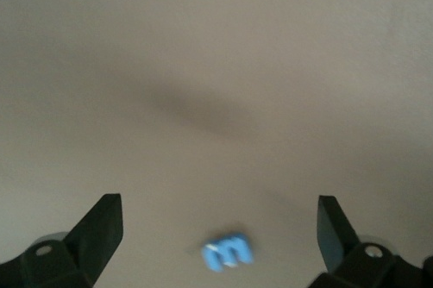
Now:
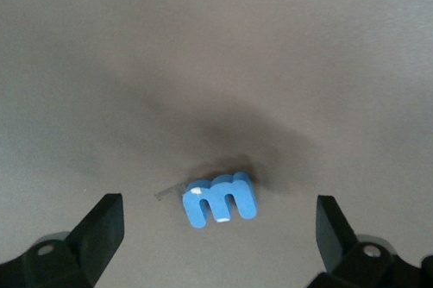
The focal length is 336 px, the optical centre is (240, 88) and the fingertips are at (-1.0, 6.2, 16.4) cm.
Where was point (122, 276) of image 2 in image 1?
out of view
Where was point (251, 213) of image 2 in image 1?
[248, 259]
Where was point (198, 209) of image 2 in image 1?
[212, 257]
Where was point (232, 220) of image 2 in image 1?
[238, 265]
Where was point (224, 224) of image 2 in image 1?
[234, 269]
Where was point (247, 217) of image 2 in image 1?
[246, 262]
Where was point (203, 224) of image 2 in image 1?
[218, 268]
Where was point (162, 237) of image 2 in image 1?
[191, 278]
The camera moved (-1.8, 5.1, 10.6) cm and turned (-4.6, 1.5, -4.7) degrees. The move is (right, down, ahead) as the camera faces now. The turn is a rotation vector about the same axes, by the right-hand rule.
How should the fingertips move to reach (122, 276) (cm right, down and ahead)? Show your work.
In image 1: out of view, so can't triangulate
Depth ≈ 20.1 cm
Right of the camera ≈ -7.2 cm
Down from the camera ≈ 11.4 cm
Offset = (right, down, depth) - fingertips = (-7.2, 11.4, 20.1) - (-1.0, 6.2, 16.4) = (-6.2, 5.2, 3.7) cm
Between the fingers? no
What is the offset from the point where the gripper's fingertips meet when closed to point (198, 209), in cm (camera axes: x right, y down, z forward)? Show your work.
In image 1: (212, 257)
Lens distortion: small, but there's too little parallax to triangulate reliably
Depth ≈ 17.3 cm
Right of the camera = (x - centre x) · depth / focal length = (198 - 240) · 17.3 / 336 = -2.2 cm
Down from the camera = (y - centre y) · depth / focal length = (209 - 88) · 17.3 / 336 = 6.2 cm
Offset = (right, down, depth) - fingertips = (-2.2, 6.2, 17.3) - (-1.0, 6.2, 16.4) = (-1.2, 0.0, 0.9) cm
Between the fingers? maybe
